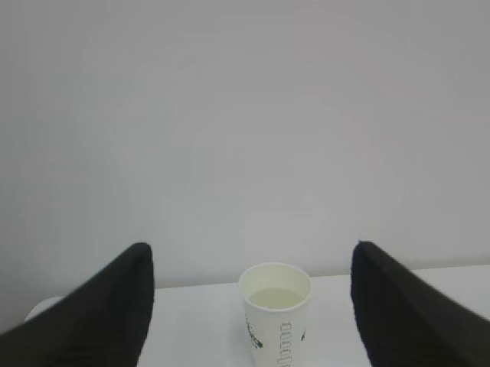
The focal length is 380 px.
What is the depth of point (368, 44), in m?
0.510
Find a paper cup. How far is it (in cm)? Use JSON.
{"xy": [276, 314], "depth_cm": 38.4}
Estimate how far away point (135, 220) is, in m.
0.604
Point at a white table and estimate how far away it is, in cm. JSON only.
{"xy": [200, 321], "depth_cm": 54.5}
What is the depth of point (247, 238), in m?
0.627
